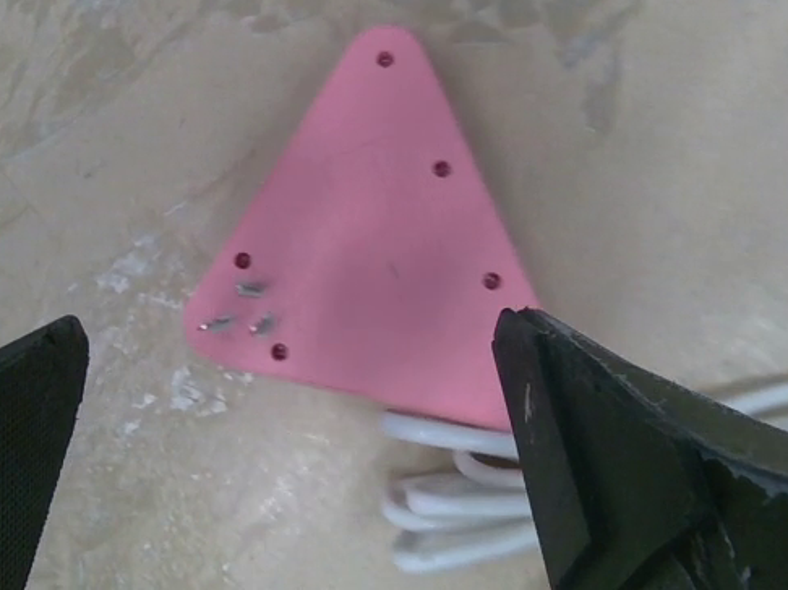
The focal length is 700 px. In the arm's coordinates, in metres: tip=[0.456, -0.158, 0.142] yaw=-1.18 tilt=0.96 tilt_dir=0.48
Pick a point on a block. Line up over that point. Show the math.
Block: at (372, 234)
Spot straight below the gripper: (346, 308)
Offset right in the picture: about 0.009 m
Offset up in the picture: about 0.025 m
Picture right, in the arm's axes = (cos(yaw), sin(yaw)) = (cos(-1.18), sin(-1.18)) = (0.381, -0.925)
Picture up, in the arm's axes = (-sin(yaw), cos(yaw)) = (0.925, 0.381)
Move = offset right * picture right + offset up * picture up = 0.009 * (0.381, -0.925) + 0.025 * (0.925, 0.381) = (0.027, 0.001) m
Goal = tip + move = (0.456, -0.158) + (0.027, 0.001) = (0.483, -0.157) m
Distance to move = sqrt(0.027^2 + 0.001^2) = 0.027 m
Already lined up (within 0.02 m)? 0.027 >= 0.02, so no
